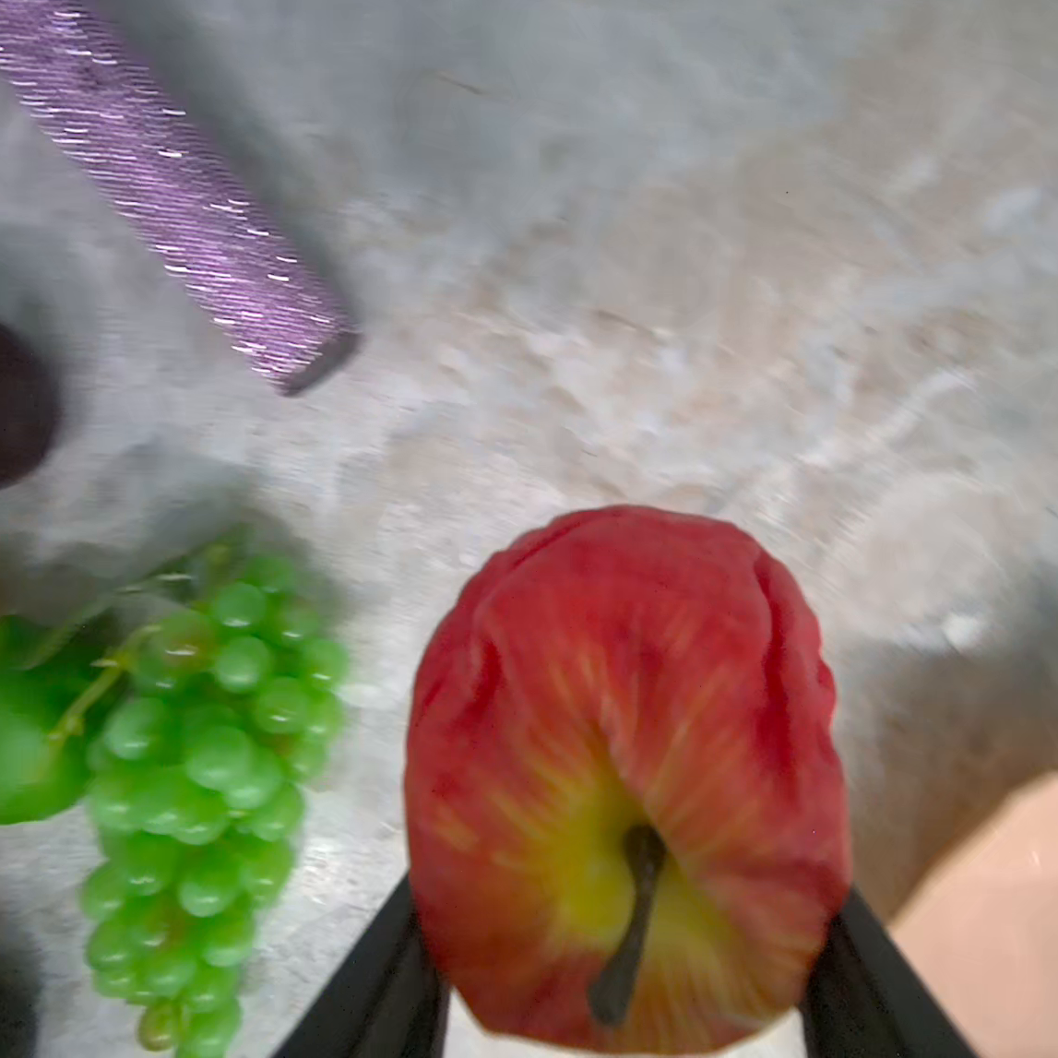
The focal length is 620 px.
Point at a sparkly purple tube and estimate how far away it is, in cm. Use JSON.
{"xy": [145, 152], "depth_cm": 20.3}
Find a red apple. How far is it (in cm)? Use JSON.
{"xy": [624, 766], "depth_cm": 7.2}
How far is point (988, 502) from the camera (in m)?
0.288
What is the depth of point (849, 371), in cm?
27.7
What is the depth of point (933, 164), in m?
0.276
